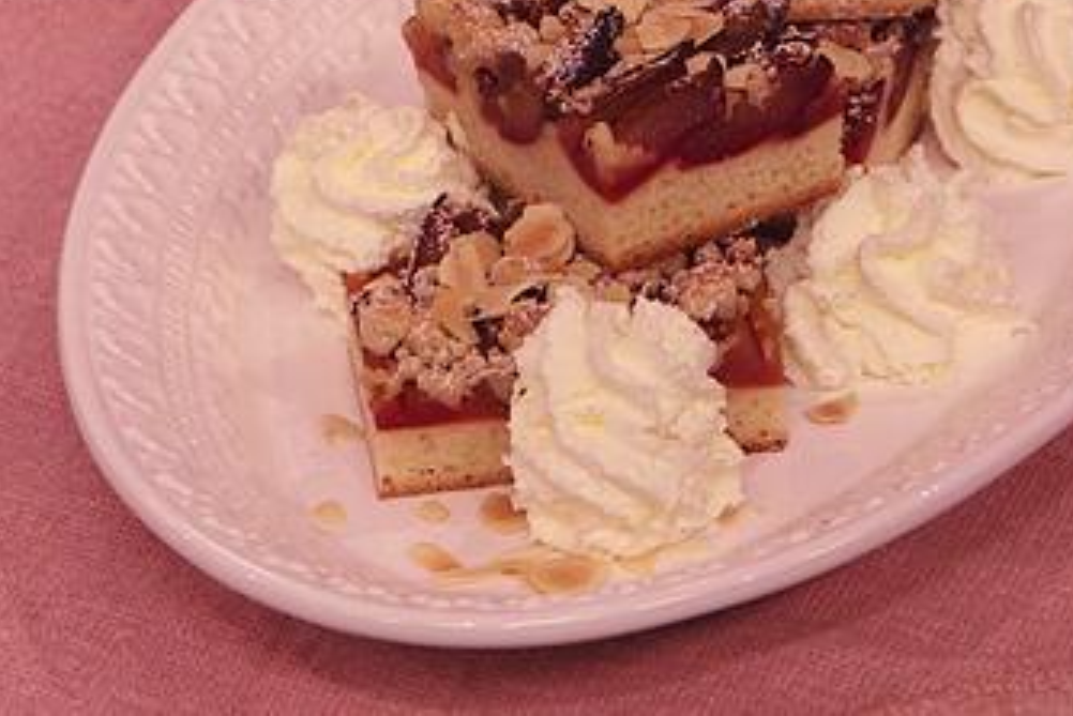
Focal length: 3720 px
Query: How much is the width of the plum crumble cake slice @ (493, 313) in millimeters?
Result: 62 mm
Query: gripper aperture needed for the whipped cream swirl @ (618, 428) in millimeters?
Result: 48 mm
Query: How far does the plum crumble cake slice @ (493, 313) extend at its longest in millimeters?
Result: 100 mm
